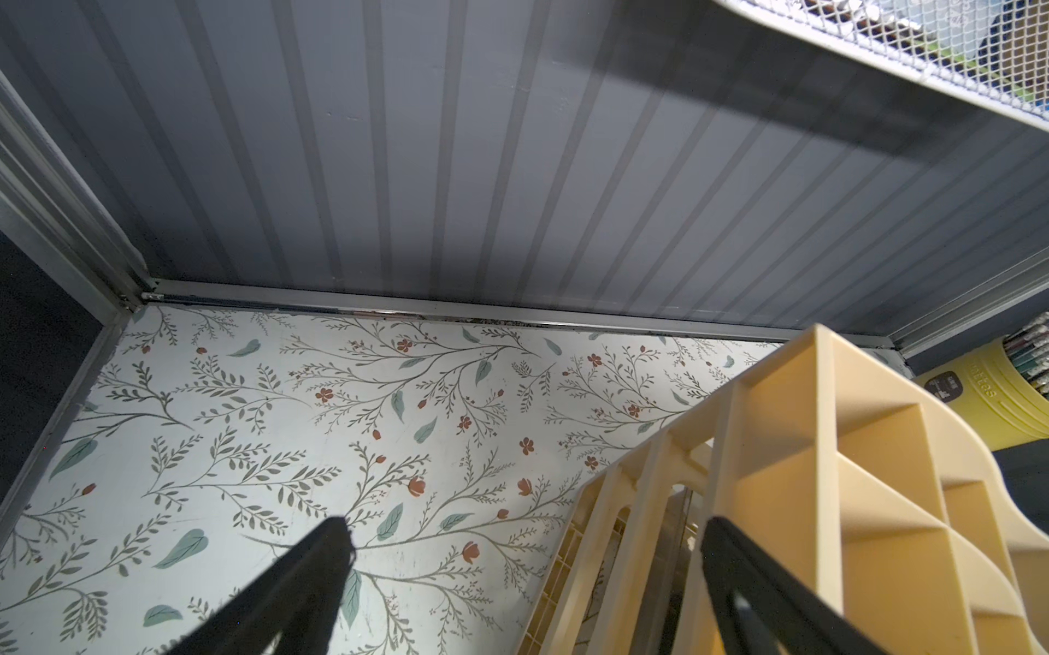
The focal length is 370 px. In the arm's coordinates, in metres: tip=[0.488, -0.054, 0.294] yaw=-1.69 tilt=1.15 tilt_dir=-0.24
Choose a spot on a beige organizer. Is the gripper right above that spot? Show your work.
Beige organizer: at (817, 438)
Where the gripper would land: (438, 601)
Gap right in the picture ≈ 0.117 m
Gap up in the picture ≈ 0.036 m
Picture right, in the arm's axes = (cos(yaw), sin(yaw)) = (cos(-1.69), sin(-1.69)) = (-0.119, -0.993)
Picture up, in the arm's axes = (-sin(yaw), cos(yaw)) = (0.993, -0.119)
Move = gap right × picture right + gap up × picture up = 0.117 × (-0.119, -0.993) + 0.036 × (0.993, -0.119) = (0.022, -0.120) m
New position = tip + move = (0.488, -0.054) + (0.022, -0.120) = (0.510, -0.174) m
Length of the move = √(0.022² + (-0.120)²) = 0.122 m
Lined up (within 0.02 m)? 0.122 ≥ 0.02, so no
